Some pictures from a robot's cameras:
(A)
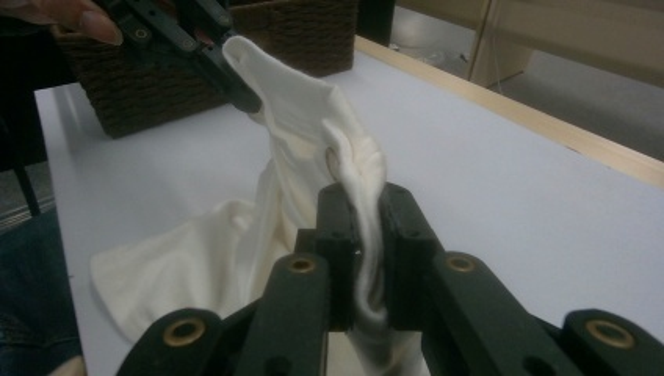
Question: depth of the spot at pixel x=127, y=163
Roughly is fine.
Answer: 381mm

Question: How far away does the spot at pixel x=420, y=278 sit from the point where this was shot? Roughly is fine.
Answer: 77mm

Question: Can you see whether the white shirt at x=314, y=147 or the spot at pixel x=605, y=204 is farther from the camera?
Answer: the spot at pixel x=605, y=204

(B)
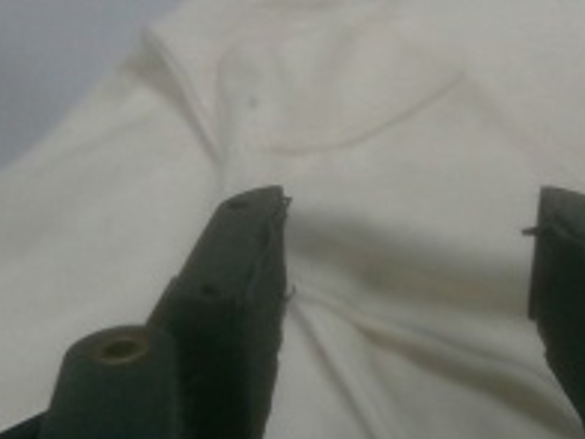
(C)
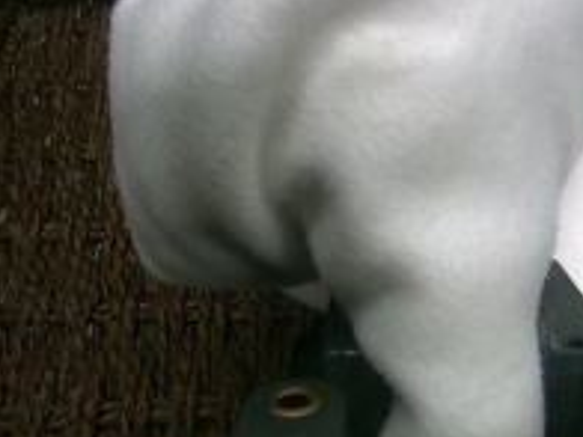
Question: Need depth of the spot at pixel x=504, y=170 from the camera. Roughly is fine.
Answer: 67mm

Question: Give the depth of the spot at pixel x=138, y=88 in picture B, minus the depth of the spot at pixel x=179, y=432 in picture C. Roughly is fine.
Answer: 37mm

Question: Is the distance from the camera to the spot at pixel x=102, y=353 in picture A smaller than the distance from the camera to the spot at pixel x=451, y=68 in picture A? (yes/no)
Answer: yes

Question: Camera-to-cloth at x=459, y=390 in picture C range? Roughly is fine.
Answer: 66mm

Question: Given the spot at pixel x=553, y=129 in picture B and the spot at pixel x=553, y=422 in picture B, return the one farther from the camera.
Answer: the spot at pixel x=553, y=129 in picture B

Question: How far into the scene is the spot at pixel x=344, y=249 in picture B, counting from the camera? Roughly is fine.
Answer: 157mm

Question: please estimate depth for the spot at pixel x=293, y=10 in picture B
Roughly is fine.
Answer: 189mm

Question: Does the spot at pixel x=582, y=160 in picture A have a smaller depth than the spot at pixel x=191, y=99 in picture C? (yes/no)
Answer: no

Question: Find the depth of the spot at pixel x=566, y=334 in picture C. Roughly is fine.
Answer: 76mm

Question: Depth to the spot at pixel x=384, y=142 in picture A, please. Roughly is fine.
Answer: 411mm

